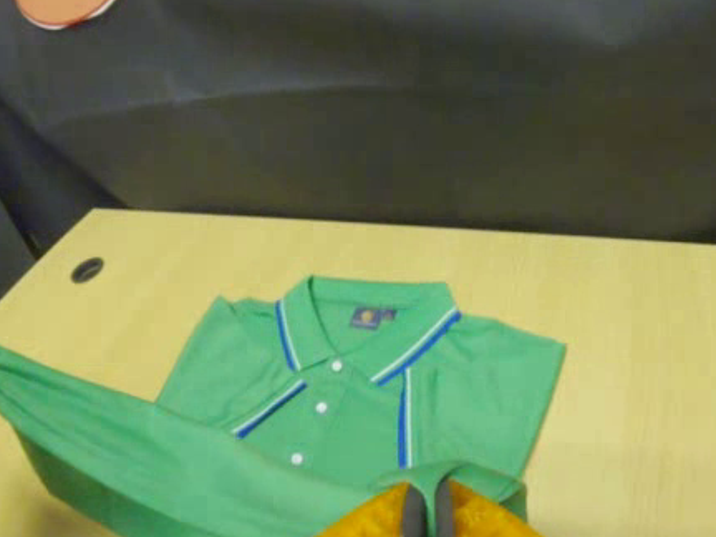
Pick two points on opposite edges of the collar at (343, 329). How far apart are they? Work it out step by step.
Actual size ~ 15.7 cm
Opposite edges: (279, 326), (440, 335)
Apparent size = sqrt((440 - 279)**2 + (335 - 326)**2) = 161 px
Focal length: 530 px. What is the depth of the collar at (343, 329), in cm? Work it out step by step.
Distance = focal length * actual size / apparent size = 530 * 15.7 / 161 = 51.7 cm
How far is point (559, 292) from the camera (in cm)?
50.4
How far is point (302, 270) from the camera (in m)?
0.580
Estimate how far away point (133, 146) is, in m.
0.649
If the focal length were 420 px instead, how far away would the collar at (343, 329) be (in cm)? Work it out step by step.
Distance = focal length * actual size / apparent size = 420 * 15.7 / 161 = 41.0 cm
